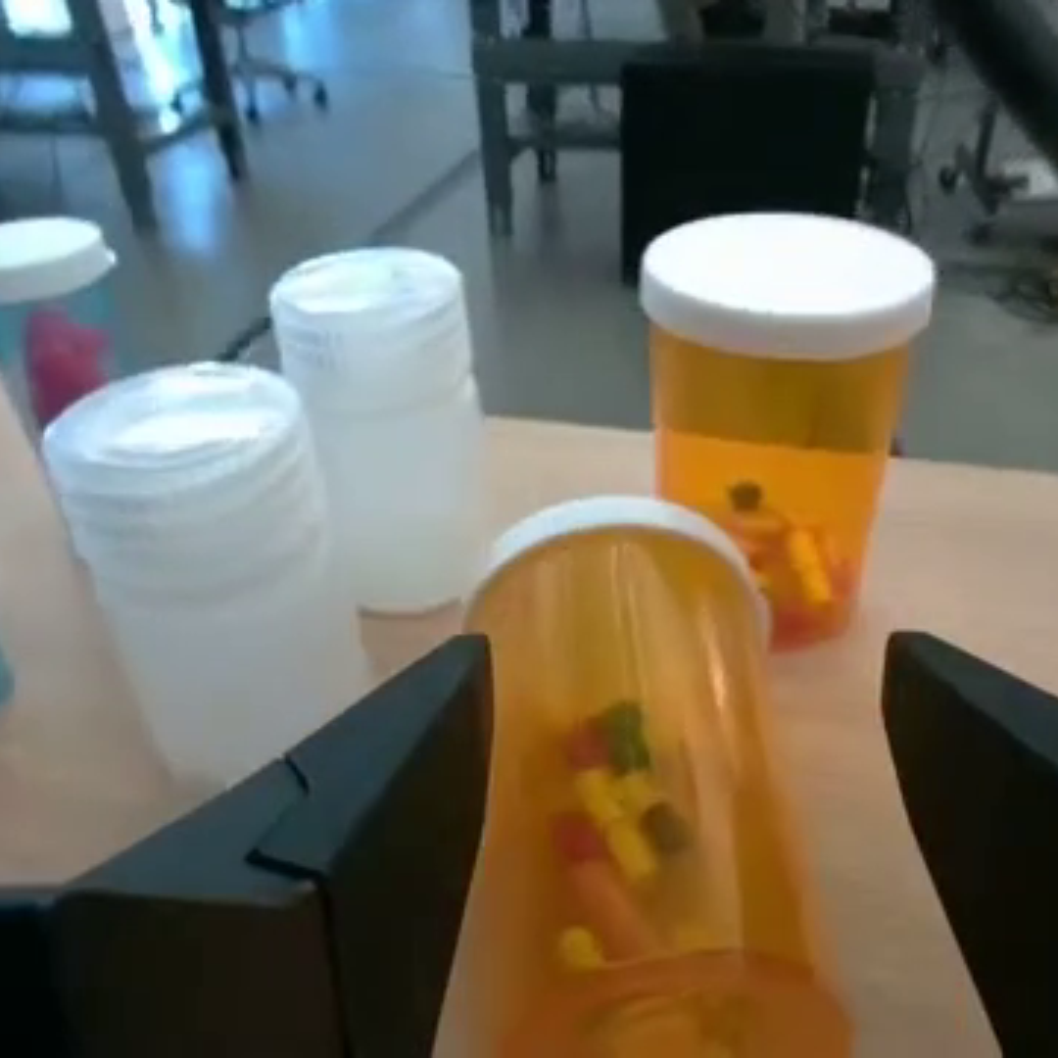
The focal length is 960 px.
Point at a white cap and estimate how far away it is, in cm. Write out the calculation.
Pixel: (765, 283)
Endpoints: (642, 286), (933, 286)
Apparent size = 933 - 642 = 291 px
Real size ~ 4.3 cm
Depth = focal length * real size / apparent size = 960 * 4.3 / 291 = 14.2 cm
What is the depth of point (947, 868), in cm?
9.1
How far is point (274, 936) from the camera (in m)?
0.052
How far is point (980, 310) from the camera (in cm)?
233.9
